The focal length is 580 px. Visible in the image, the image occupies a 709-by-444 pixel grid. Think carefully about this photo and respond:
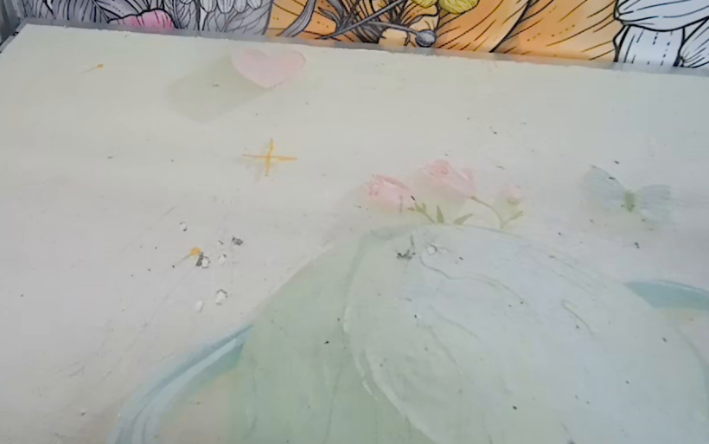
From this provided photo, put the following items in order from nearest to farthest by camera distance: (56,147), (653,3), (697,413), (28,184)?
1. (697,413)
2. (28,184)
3. (56,147)
4. (653,3)

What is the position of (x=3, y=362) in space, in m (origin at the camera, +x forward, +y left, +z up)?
(0.224, 0.142, -0.052)

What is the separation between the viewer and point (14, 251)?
0.851 ft

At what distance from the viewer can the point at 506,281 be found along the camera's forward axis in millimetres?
284

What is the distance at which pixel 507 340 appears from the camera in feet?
0.86

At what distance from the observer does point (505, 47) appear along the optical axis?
0.46 metres

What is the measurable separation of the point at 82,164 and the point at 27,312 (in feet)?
0.31

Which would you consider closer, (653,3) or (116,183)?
(116,183)

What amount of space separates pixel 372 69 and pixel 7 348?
272mm

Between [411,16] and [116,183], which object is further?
[411,16]

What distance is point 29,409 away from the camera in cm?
21.3

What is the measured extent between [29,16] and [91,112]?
17.8cm

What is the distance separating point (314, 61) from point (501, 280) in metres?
0.20

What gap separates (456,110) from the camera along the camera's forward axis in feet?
1.22

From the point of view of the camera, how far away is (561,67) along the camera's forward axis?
1.371ft

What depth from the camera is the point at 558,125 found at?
14.70 inches

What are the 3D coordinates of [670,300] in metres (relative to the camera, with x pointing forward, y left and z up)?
(0.288, -0.139, -0.030)

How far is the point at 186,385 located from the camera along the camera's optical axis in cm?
22.8

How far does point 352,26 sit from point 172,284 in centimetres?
26.9

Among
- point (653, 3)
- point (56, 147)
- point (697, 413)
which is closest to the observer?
point (697, 413)

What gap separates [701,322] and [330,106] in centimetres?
21.4

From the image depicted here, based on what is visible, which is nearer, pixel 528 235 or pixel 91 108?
pixel 528 235

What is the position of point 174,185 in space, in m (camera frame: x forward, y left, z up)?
(0.301, 0.098, 0.019)
